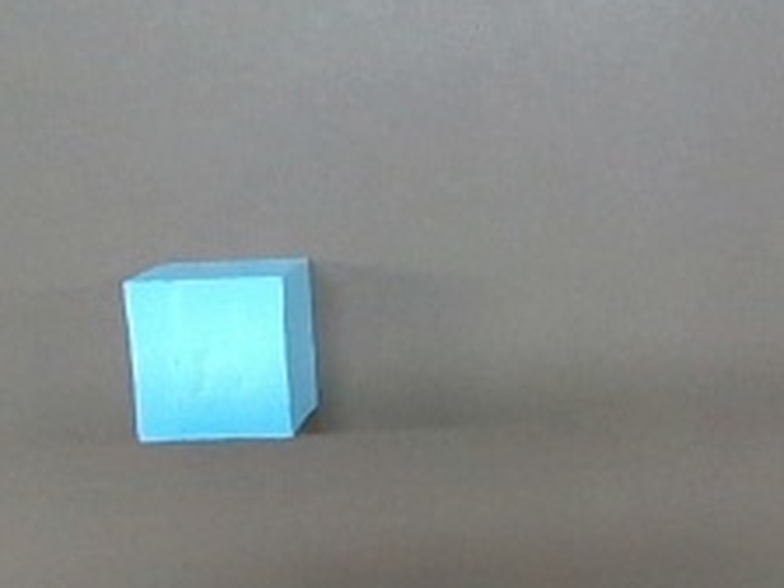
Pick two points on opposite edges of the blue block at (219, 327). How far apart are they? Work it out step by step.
Physical size ~ 6.4 cm
Edges: (216, 265), (225, 440)
Size in pixels = sqrt((225 - 216)**2 + (440 - 265)**2) = 175 px
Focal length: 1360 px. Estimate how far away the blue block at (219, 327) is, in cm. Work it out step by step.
Distance = focal length * physical size / size in pixels = 1360 * 6.4 / 175 = 49.7 cm
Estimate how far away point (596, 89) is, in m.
0.528
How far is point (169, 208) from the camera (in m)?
0.545
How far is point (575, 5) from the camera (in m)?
0.522
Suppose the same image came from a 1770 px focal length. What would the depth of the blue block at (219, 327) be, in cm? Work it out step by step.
Distance = focal length * physical size / size in pixels = 1770 * 6.4 / 175 = 64.7 cm
